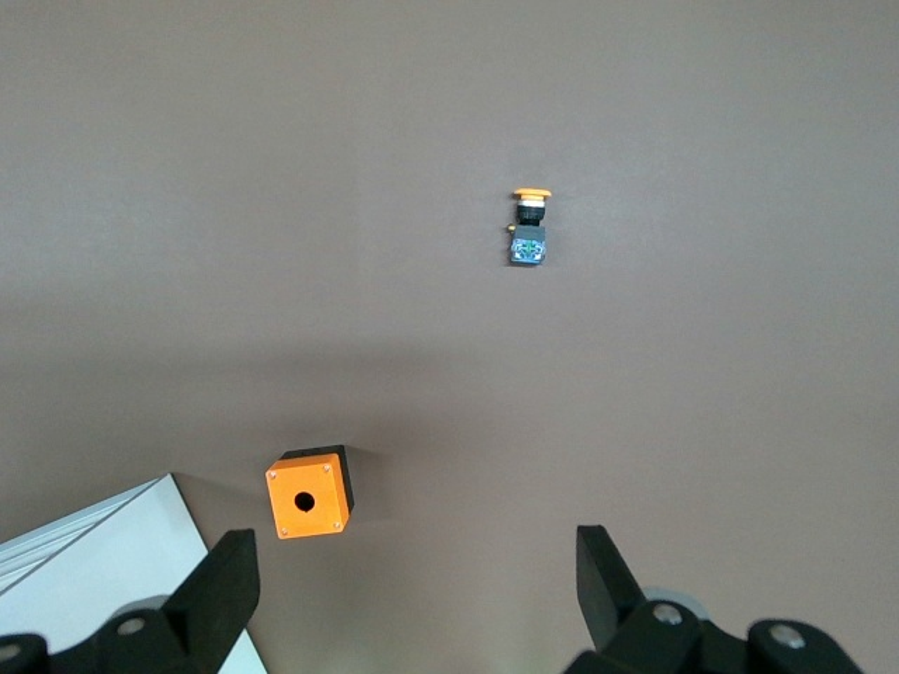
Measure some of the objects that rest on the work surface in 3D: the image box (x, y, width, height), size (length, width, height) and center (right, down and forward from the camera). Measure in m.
1. orange and black box: [265, 445, 89, 94]; [0.085, 0.082, 0.063]; [-0.148, 0.166, 0.604] m

